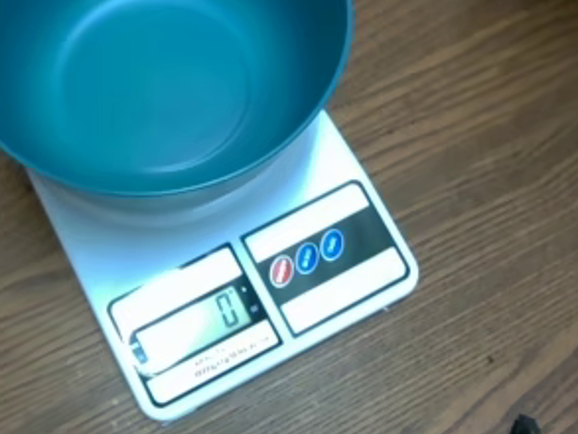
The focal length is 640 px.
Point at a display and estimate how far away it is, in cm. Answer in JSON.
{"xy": [214, 318], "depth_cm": 30.9}
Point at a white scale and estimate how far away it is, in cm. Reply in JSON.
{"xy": [229, 279], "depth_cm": 31.3}
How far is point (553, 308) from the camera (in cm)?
32.4
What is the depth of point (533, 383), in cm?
31.4
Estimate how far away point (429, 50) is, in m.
0.372
